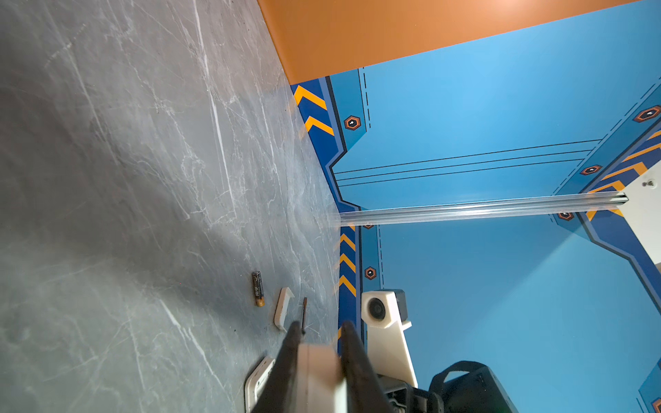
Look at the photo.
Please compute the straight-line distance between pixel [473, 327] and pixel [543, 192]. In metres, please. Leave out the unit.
0.503
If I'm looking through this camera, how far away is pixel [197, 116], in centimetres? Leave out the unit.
23.1
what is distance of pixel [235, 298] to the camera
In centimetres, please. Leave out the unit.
26.7
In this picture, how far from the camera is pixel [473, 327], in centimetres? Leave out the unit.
72.1
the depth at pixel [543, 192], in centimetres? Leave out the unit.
80.6
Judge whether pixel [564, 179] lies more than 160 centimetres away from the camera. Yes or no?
No.
